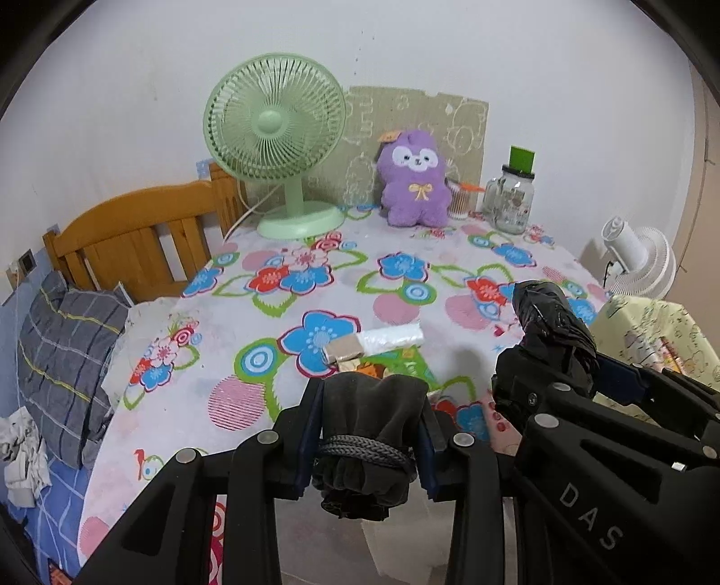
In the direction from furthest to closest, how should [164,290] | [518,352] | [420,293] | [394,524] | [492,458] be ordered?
[164,290] → [420,293] → [394,524] → [518,352] → [492,458]

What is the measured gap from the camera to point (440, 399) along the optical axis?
0.224 metres

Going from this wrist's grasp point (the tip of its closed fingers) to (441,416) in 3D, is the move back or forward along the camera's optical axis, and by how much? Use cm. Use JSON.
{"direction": "back", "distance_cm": 3.8}

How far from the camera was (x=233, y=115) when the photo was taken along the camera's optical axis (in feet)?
0.951

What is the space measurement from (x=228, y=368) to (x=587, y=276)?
0.594 metres

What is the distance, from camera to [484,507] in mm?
47

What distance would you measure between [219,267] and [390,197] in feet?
1.085

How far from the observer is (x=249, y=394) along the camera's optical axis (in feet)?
0.742

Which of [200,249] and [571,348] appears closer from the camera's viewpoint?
[571,348]

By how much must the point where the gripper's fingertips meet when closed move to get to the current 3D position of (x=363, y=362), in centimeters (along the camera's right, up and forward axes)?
(0.1, -0.5, 9.6)

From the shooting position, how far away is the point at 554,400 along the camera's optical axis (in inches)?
2.65

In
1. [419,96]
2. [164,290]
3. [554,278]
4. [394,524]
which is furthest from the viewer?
[164,290]

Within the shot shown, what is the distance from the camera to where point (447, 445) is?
0.073m

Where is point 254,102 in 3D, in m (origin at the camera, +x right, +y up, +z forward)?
(-0.150, 0.294, 0.279)

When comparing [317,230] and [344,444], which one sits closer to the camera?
[344,444]

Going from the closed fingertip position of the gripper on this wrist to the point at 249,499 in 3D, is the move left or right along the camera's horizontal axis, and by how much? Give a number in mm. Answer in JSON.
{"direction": "left", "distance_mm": 26}

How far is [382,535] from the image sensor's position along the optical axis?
139 millimetres

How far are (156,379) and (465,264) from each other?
17.32 inches

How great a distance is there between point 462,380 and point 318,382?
0.566 feet

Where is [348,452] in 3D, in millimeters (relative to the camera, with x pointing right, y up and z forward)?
(-5, -44, 81)

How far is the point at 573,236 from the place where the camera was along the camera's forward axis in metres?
0.655

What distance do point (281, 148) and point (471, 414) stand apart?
1.320 ft

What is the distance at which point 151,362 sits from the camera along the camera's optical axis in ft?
0.802

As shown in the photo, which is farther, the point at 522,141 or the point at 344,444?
the point at 522,141

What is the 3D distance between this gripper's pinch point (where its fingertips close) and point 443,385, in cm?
13.0

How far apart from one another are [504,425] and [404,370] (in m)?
0.100

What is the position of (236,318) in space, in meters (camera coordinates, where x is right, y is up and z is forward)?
(-0.149, -0.004, 0.303)
